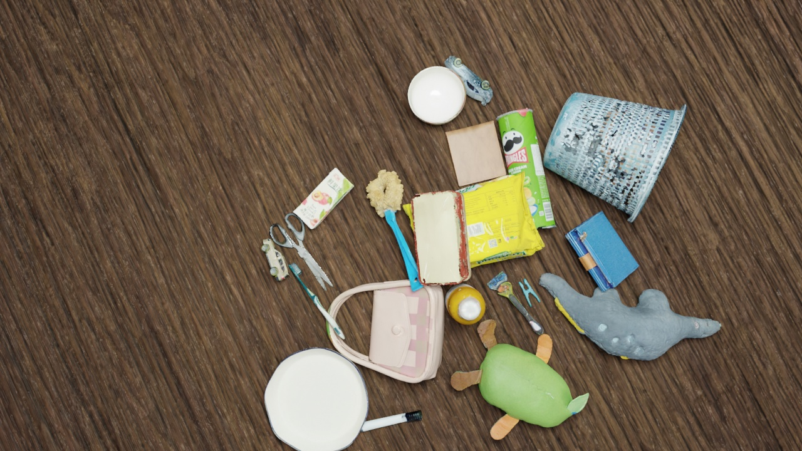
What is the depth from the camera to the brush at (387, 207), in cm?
110.9
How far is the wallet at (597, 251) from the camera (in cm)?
111.1
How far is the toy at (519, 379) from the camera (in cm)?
109.6
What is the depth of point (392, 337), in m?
1.08
